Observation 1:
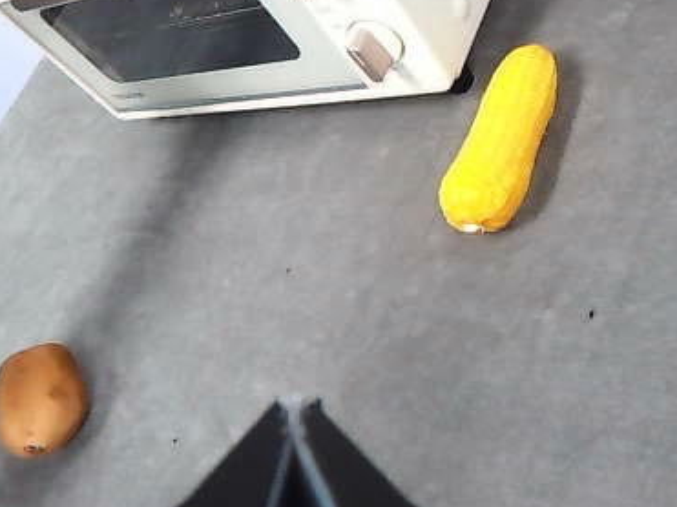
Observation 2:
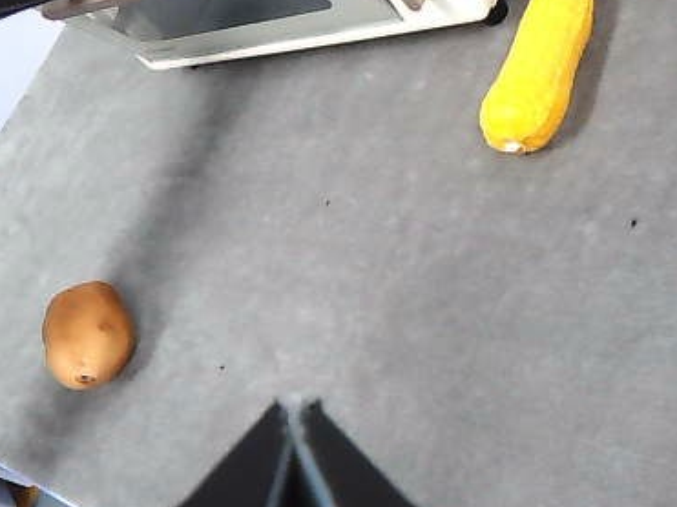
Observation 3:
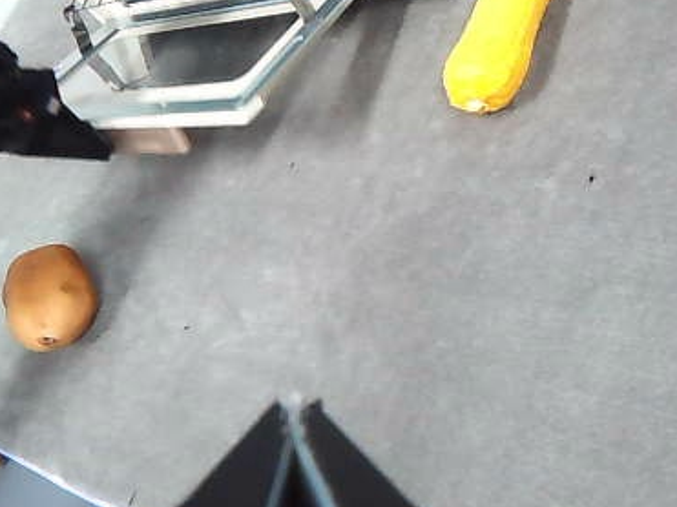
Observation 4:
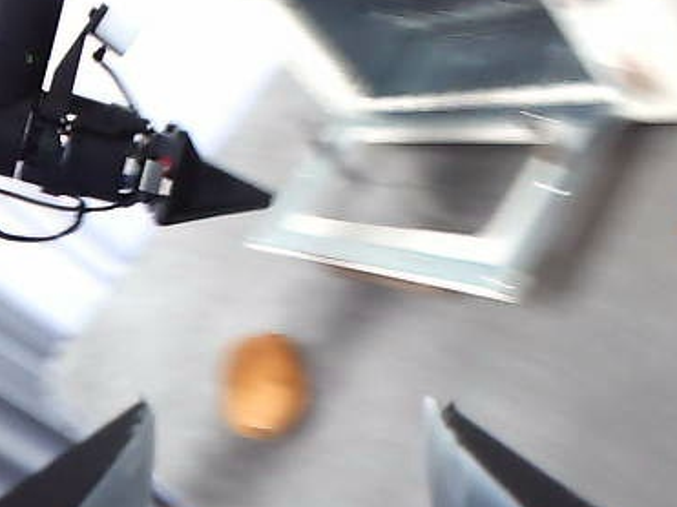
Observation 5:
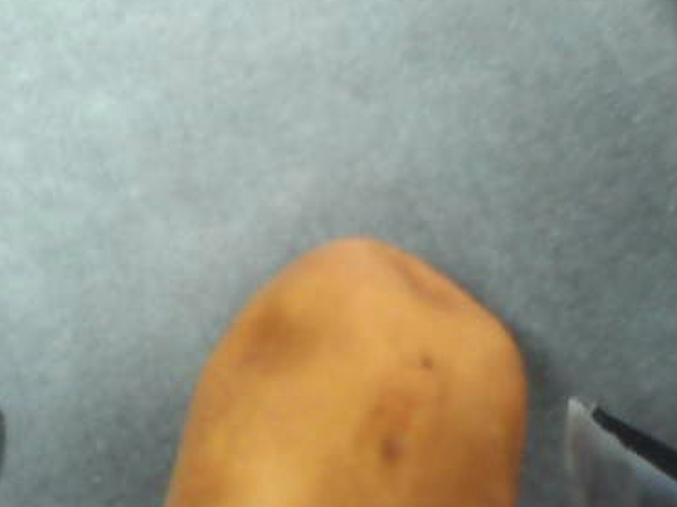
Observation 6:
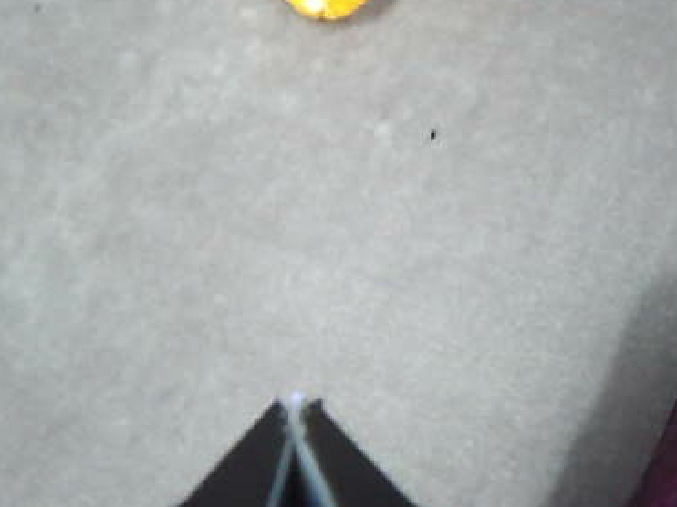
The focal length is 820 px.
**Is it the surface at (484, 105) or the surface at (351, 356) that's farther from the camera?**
The surface at (484, 105)

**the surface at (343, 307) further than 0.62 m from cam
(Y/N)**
N

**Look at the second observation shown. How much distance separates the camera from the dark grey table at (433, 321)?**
0.473 m

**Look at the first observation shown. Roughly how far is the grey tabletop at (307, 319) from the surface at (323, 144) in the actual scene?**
0.149 m

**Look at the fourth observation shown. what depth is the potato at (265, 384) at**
0.586 m

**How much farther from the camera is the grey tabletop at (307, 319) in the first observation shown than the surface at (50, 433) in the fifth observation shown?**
0.339 m

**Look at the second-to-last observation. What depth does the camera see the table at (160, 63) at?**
0.211 m

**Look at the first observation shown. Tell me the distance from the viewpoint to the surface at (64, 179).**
0.790 m

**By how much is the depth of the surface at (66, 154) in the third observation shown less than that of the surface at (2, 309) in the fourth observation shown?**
0.938 m

